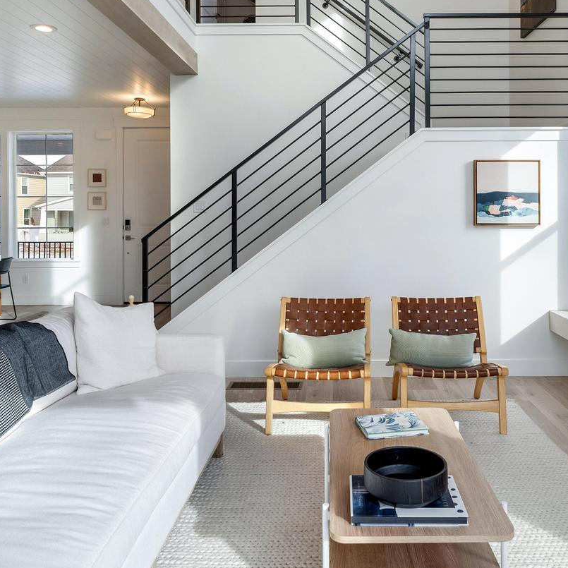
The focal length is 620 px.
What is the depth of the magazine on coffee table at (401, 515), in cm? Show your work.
Opposite edges: (350, 500), (463, 501)
Actual span ≈ 33.9 cm
Span in the image = √((463 − 350)² + (501 − 500)²) = 113 px
Distance from the camera = focal length × actual span / span in the image = 620 × 33.9 / 113 = 186.0 cm
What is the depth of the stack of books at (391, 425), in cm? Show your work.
Opposite edges: (358, 428), (423, 422)
Actual span ≈ 27.8 cm
Span in the image = √((423 − 358)² + (428 − 422)²) = 65 px
Distance from the camera = focal length × actual span / span in the image = 620 × 27.8 / 65 = 265.2 cm
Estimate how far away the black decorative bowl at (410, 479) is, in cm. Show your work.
Opposite edges: (363, 476), (448, 476)
Actual span ≈ 26.9 cm
Span in the image = 448 − 363 = 85 px
Distance from the camera = focal length × actual span / span in the image = 620 × 26.9 / 85 = 196.2 cm
